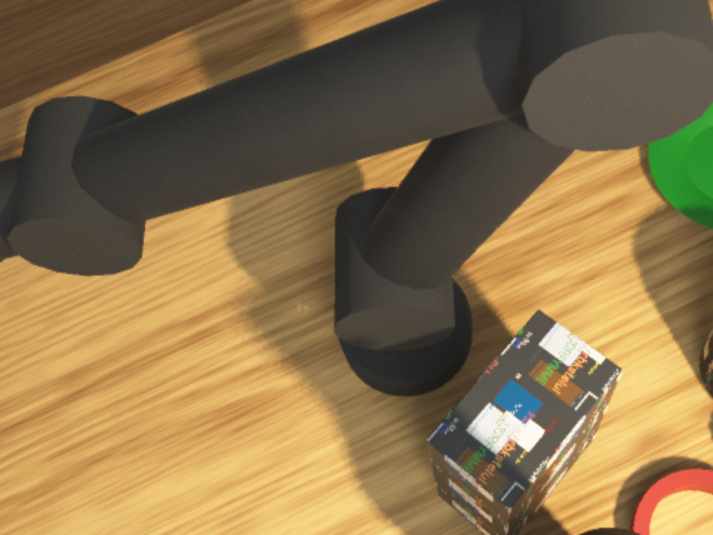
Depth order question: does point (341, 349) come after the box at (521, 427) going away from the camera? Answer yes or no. Yes
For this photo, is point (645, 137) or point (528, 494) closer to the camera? point (645, 137)
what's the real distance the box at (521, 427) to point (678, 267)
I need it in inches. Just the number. 11.3
